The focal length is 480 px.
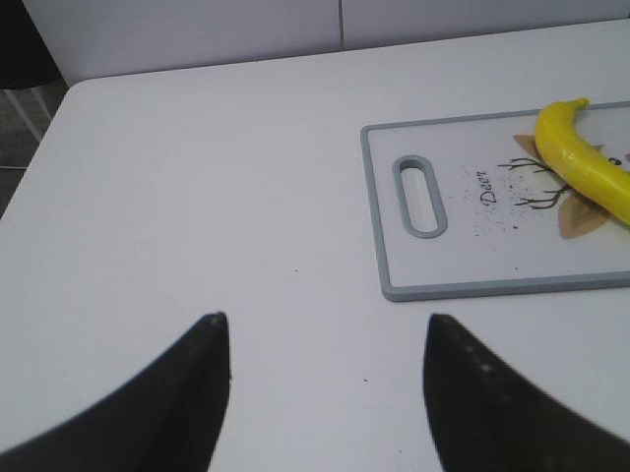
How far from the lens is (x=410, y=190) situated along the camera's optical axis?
1.578ft

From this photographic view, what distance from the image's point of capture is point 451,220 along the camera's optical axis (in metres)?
0.446

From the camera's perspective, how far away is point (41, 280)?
0.452 metres

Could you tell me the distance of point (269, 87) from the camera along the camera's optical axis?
0.632m

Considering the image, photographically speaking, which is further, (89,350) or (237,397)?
(89,350)

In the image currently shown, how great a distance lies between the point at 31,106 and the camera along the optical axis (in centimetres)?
154.6

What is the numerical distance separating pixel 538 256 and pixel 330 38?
0.417m

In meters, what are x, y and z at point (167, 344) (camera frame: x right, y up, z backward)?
(-0.122, -0.101, -0.394)

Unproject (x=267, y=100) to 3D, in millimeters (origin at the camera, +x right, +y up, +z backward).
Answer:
(-64, 152, -612)

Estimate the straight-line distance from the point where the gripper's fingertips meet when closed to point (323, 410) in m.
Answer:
0.249

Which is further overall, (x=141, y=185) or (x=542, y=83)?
(x=542, y=83)

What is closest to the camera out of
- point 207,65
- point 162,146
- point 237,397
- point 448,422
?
point 448,422

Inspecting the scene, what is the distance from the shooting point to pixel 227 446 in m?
0.337

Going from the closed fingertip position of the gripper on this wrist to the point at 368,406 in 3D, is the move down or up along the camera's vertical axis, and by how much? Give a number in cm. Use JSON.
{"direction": "down", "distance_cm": 10.0}

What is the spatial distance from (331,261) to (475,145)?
20.8cm

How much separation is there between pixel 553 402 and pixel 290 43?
0.655m

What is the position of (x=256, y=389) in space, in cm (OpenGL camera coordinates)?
(-4.6, -12.6, -36.2)

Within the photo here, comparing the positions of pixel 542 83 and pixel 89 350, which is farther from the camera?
pixel 542 83

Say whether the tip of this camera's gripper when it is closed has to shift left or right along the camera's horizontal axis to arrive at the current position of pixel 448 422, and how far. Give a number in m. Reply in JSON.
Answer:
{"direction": "right", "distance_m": 0.025}

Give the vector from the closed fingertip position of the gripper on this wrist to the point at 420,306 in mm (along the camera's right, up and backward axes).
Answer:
(82, -37, -276)

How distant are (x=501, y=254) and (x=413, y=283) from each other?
81 millimetres

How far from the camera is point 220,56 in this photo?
0.679m

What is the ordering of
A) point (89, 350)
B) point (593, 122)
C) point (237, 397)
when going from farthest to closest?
point (593, 122) → point (89, 350) → point (237, 397)

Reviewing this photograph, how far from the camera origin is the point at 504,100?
1.846 ft

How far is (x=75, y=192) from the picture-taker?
53.0cm

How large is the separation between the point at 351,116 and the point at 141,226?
0.267 m
